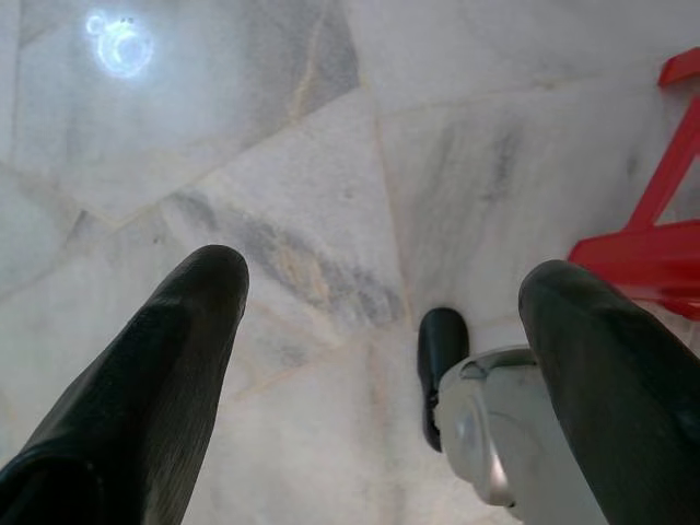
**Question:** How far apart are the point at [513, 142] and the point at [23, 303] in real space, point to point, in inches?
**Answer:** My estimate is 30.7 in.

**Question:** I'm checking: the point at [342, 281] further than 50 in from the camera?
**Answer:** Nope.

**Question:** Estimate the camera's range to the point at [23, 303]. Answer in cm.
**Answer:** The camera is 69.0 cm from the point at [23, 303].

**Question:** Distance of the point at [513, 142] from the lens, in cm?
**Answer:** Its depth is about 60.8 cm.

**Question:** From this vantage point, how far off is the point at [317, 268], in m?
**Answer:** Roughly 0.637 m.

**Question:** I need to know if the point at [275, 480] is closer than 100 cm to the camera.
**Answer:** Yep.

